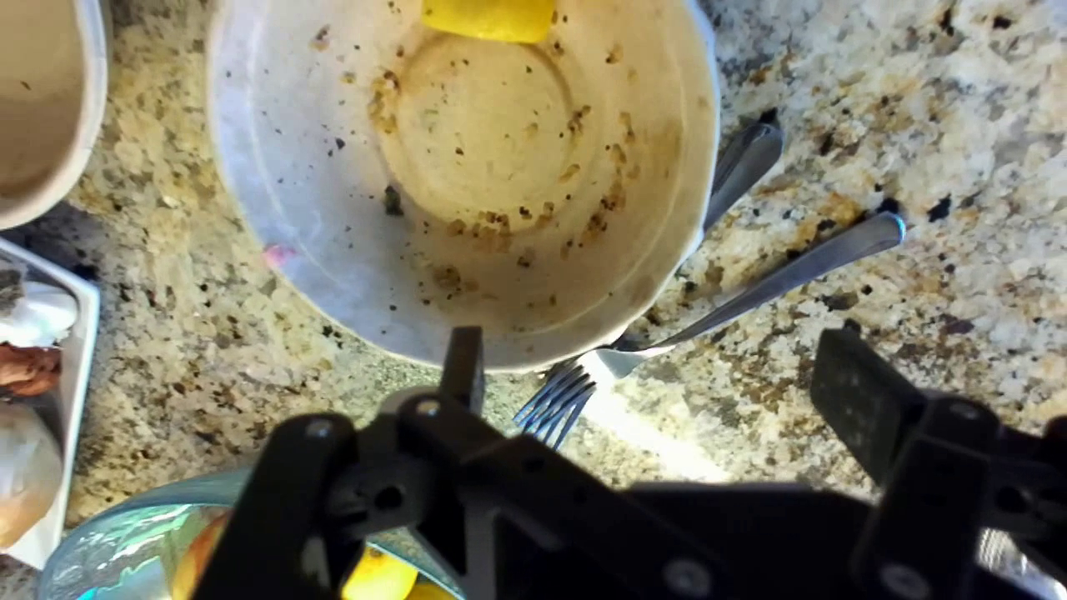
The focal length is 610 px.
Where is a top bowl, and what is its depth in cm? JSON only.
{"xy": [468, 176], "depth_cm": 30.4}
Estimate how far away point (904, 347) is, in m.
0.306
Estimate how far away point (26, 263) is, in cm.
32.4
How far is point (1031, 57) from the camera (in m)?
0.247
